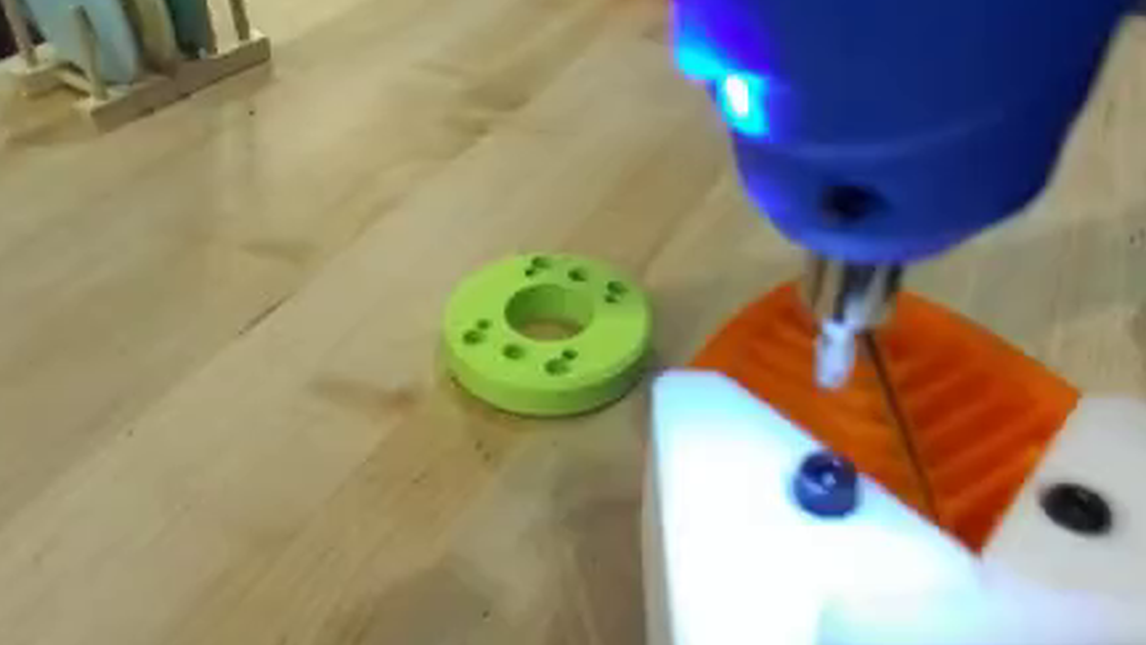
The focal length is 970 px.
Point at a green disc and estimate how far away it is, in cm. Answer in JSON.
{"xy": [547, 314], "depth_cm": 42.7}
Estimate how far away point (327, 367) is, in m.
0.409
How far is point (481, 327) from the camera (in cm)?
41.0
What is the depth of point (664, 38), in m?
0.692
